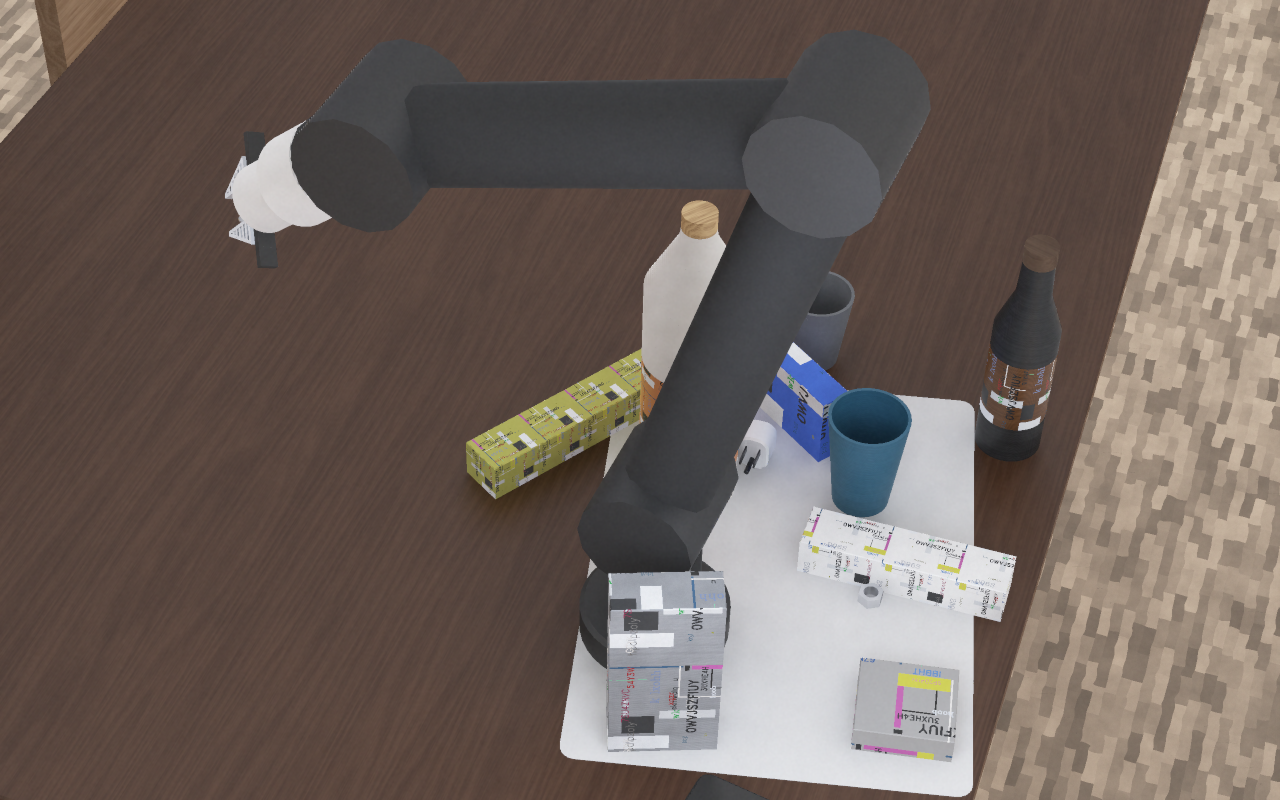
the box near x=664, y=660 distance from viewpoint - 1.8 metres
distance camera to the point at x=728, y=521 - 2.1 metres
the nut near x=868, y=600 distance from lens - 2.0 metres
the point at x=348, y=492 z distance from camera - 2.1 metres
distance from the point at x=389, y=25 to the box near x=664, y=660 - 1.1 metres
the point at x=536, y=462 camera distance - 2.1 metres
